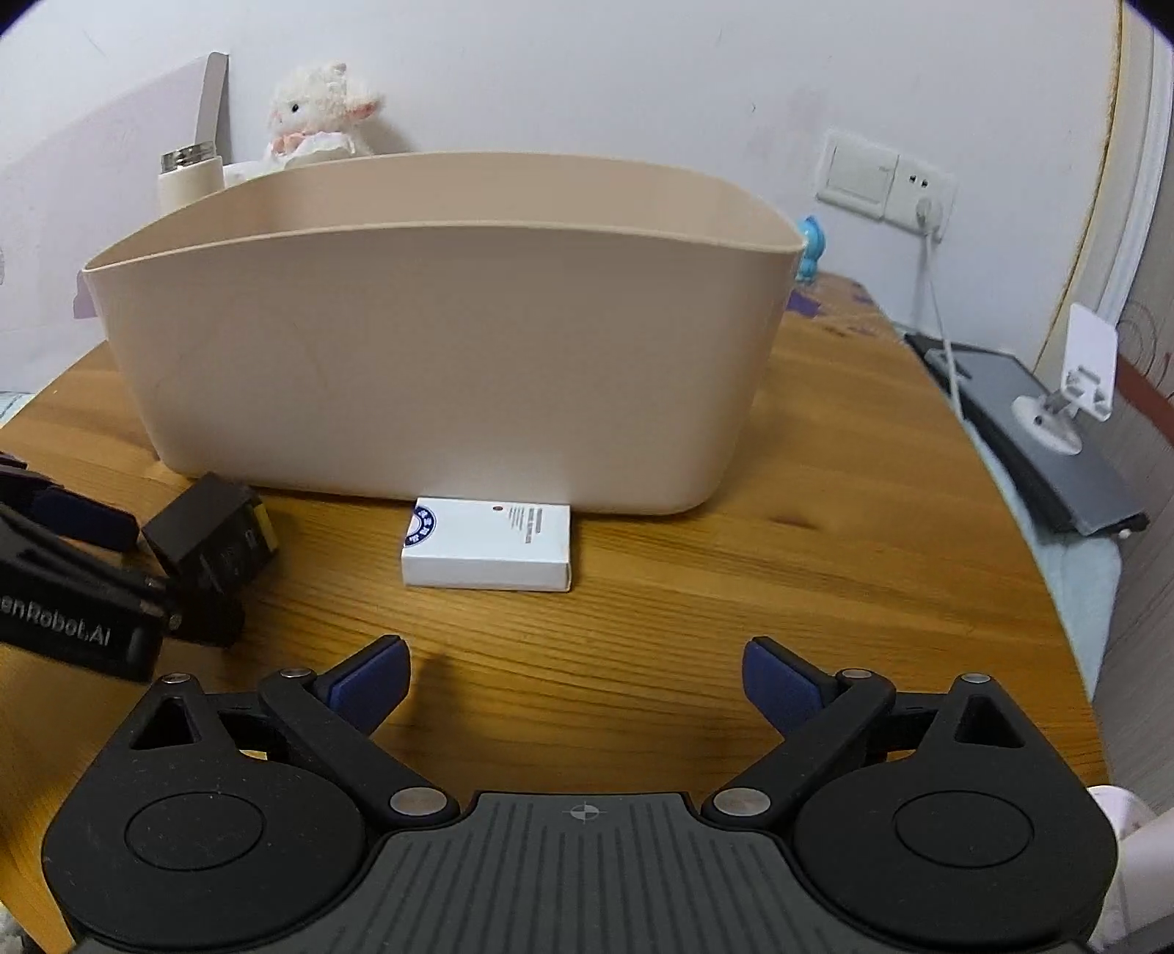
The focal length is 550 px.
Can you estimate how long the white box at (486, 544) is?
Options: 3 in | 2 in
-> 2 in
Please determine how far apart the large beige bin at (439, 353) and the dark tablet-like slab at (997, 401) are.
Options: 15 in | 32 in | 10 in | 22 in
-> 22 in
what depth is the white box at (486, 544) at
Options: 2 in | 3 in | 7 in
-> 7 in
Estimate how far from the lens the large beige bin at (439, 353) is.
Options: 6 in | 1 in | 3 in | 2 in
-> 6 in
